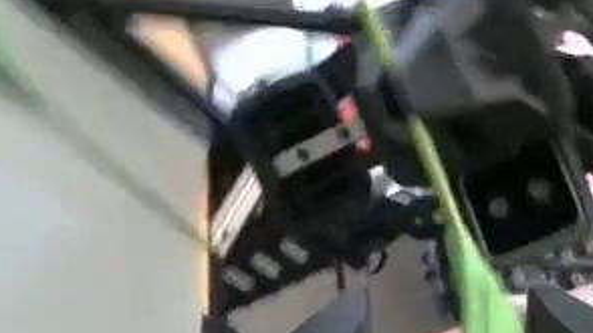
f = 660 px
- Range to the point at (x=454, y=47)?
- about 21.4 cm
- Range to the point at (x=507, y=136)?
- about 22.9 cm
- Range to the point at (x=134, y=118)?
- about 60.4 cm
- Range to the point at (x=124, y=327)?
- about 47.8 cm
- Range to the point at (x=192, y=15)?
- about 57.2 cm
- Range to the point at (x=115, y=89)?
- about 60.0 cm
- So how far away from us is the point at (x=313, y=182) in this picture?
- about 28.4 cm
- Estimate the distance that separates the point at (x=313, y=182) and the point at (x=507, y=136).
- about 8.9 cm
